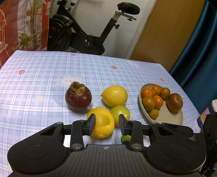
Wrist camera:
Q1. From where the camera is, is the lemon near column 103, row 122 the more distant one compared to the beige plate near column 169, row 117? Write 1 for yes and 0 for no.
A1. 0

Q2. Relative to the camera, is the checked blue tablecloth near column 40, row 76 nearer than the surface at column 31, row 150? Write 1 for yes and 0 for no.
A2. 0

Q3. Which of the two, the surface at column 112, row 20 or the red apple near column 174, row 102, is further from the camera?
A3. the surface at column 112, row 20

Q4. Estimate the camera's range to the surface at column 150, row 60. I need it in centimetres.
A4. 64.3cm

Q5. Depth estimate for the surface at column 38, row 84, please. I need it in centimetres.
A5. 23.8cm

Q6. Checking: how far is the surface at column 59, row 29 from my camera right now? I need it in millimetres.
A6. 852mm

